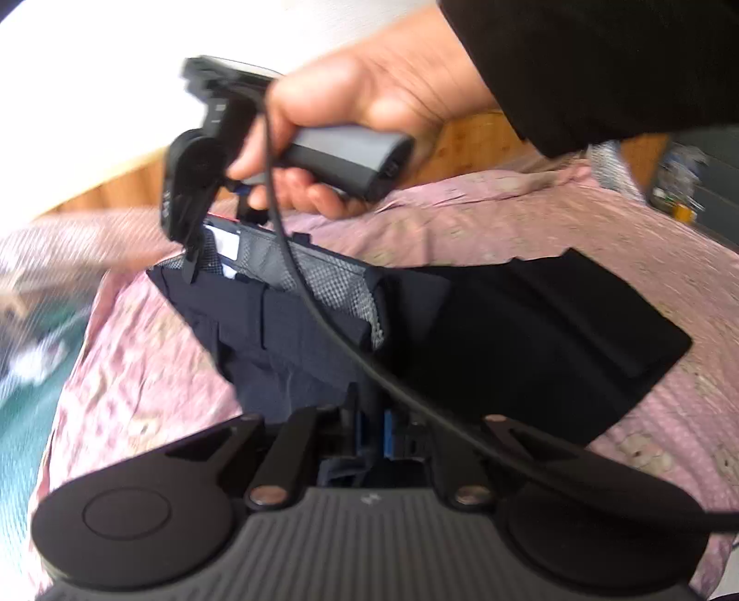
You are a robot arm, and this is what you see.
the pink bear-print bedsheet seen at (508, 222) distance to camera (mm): 562
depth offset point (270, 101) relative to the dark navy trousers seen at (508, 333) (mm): -166
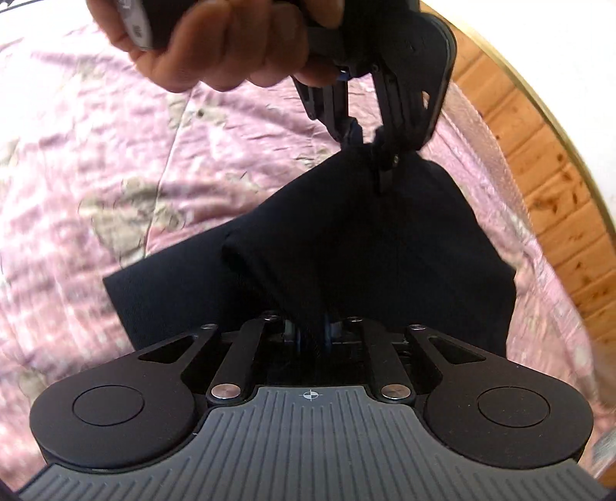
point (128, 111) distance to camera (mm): 179
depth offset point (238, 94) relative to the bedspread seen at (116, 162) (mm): 97
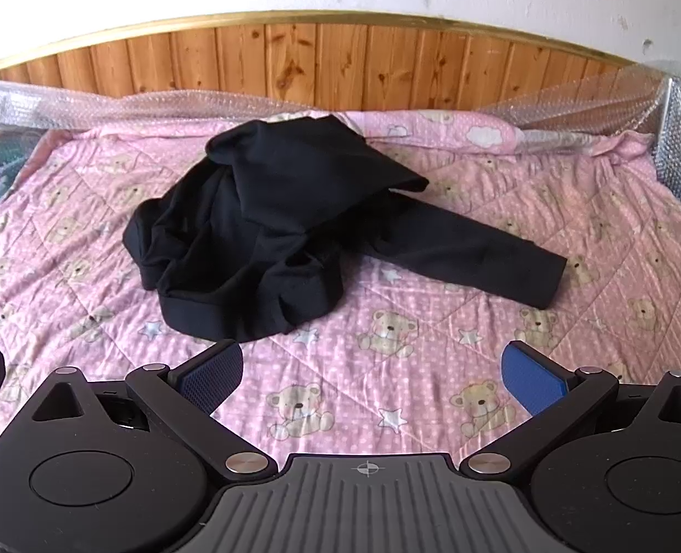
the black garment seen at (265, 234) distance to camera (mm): 480
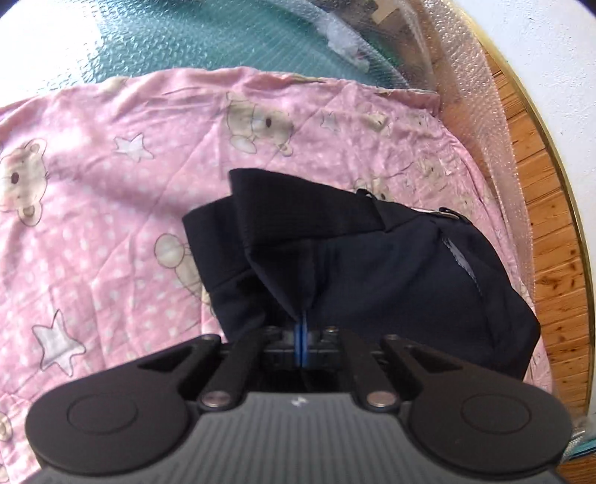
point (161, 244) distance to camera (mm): 136
